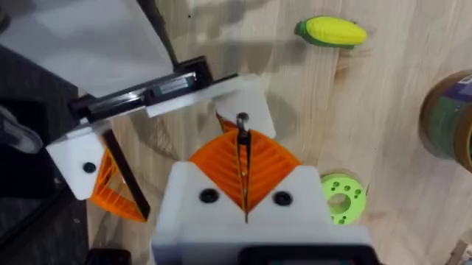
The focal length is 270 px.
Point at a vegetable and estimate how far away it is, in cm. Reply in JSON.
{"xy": [332, 32], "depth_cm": 33.7}
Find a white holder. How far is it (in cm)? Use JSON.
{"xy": [254, 91], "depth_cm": 20.6}
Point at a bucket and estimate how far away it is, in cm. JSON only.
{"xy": [451, 113], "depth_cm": 34.1}
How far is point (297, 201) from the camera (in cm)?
11.8
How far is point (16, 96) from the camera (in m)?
1.192
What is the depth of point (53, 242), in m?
1.416
